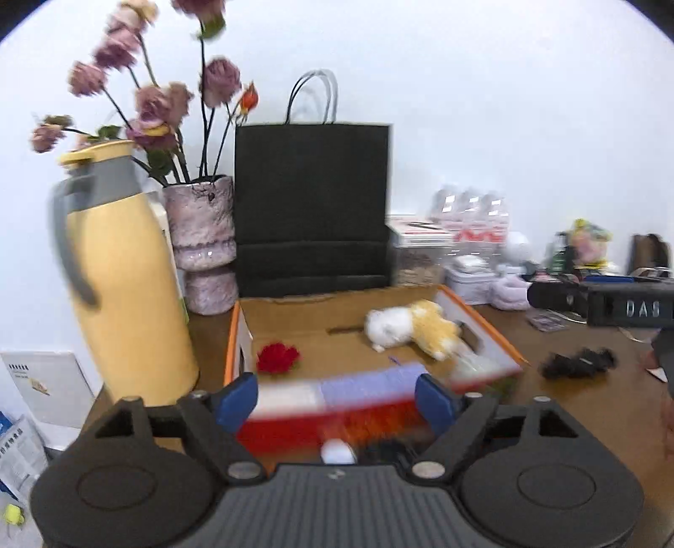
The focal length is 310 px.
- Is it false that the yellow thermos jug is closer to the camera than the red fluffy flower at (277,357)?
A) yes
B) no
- B) no
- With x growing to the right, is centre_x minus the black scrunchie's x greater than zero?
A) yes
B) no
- B) no
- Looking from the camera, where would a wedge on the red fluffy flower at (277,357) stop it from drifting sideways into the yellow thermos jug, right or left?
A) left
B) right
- A) left
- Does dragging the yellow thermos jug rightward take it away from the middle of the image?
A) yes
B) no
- B) no
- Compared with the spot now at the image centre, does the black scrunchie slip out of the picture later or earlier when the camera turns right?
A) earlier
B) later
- B) later
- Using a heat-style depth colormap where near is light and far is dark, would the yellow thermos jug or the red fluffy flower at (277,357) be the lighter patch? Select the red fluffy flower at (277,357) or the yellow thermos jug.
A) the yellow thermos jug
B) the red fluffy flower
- A) the yellow thermos jug
